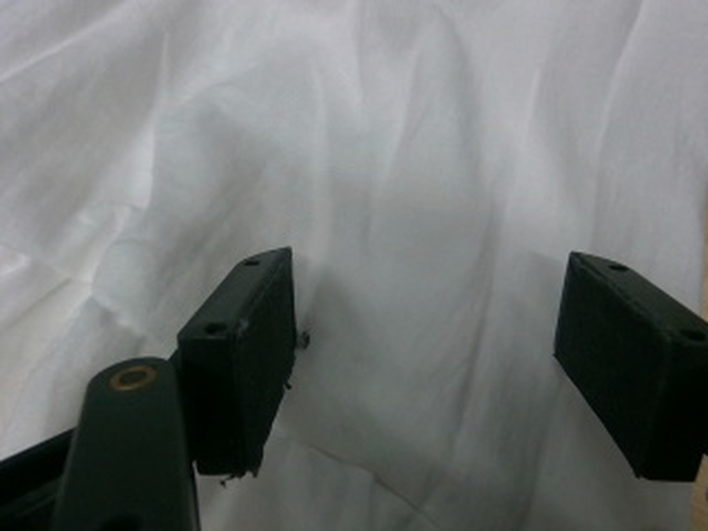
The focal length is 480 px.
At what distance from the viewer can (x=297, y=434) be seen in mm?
94

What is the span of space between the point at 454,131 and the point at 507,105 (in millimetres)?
20

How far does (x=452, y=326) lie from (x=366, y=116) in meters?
0.061

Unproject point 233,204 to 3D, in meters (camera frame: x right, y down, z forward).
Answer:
(-0.028, -0.014, 0.114)

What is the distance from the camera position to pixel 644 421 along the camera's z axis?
0.228 ft

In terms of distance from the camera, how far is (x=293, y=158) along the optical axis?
0.121m

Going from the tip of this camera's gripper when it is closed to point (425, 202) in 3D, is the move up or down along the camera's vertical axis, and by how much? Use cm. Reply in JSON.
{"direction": "up", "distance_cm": 2.1}

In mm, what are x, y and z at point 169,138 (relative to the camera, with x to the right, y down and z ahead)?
(-47, -32, 125)

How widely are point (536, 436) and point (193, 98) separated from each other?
0.394ft

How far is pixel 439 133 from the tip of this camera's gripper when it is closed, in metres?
0.041

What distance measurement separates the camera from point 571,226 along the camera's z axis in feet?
0.345

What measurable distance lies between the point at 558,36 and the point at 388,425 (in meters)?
0.129

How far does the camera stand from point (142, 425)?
0.189ft

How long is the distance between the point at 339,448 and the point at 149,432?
0.045 m

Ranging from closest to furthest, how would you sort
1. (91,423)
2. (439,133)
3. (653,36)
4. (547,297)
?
(91,423), (547,297), (439,133), (653,36)

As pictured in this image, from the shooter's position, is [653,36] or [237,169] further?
[653,36]

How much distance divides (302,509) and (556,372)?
5.6cm

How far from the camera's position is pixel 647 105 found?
13.5 cm

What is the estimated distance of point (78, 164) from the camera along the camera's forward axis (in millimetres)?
123

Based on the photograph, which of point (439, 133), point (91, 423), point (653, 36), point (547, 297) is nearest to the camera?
point (91, 423)

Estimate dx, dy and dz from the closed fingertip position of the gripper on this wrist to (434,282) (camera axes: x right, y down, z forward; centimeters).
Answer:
(0.2, -0.3, -0.9)

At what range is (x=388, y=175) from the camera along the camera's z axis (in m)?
0.116

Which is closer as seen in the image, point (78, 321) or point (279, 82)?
point (78, 321)

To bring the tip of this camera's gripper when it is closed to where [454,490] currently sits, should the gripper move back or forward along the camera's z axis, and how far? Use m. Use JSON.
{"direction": "back", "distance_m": 0.023}

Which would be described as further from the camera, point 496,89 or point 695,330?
point 496,89

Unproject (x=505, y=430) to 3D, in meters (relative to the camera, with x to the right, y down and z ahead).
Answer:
(0.030, 0.032, 0.092)

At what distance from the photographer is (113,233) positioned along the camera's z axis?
0.113 m
